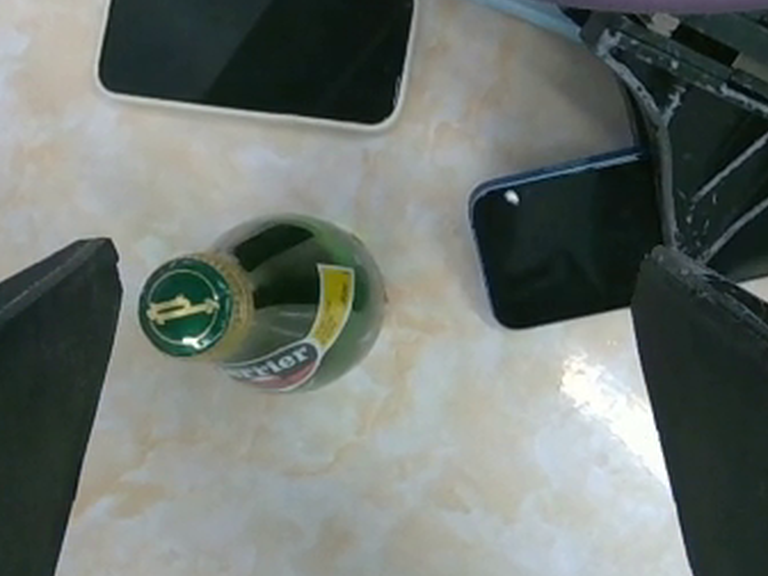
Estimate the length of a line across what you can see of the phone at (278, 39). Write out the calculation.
Physical size ≈ 14.9 cm
Opposite edges: (106, 17), (410, 56)
Apparent size = √((410 − 106)² + (56 − 17)²) = 306 px
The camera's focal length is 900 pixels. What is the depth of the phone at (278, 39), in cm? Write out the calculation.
Depth = focal length × physical size ÷ apparent size = 900 × 14.9 ÷ 306 = 43.8 cm
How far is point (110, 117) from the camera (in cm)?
43.7
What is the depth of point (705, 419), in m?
0.117
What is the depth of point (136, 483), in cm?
40.8
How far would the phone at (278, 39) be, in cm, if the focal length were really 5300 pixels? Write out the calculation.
Depth = focal length × physical size ÷ apparent size = 5300 × 14.9 ÷ 306 = 258.1 cm
